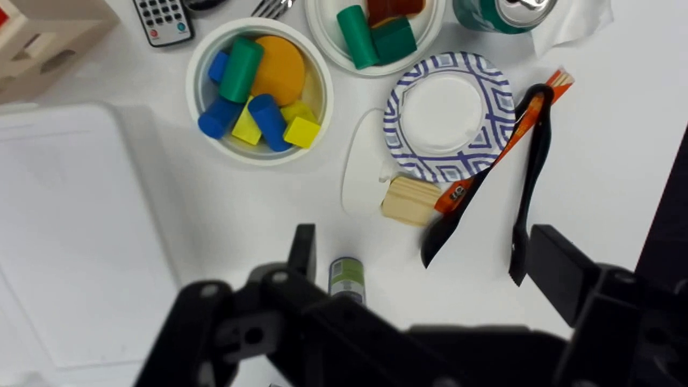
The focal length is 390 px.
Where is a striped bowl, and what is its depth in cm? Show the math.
Location: (449, 115)
Endpoints: (383, 117), (515, 117)
Apparent size = 515 - 383 = 132 px
Real size ≈ 15.1 cm
Depth = focal length · real size / apparent size = 390 · 15.1 / 132 = 44.6 cm
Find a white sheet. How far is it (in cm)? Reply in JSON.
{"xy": [578, 24], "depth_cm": 42.5}
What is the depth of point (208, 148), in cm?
50.0
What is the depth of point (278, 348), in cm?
11.6
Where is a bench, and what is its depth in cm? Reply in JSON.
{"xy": [258, 198], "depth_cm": 52.9}
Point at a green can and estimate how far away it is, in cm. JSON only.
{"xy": [481, 17], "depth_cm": 36.0}
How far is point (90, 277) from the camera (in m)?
0.44
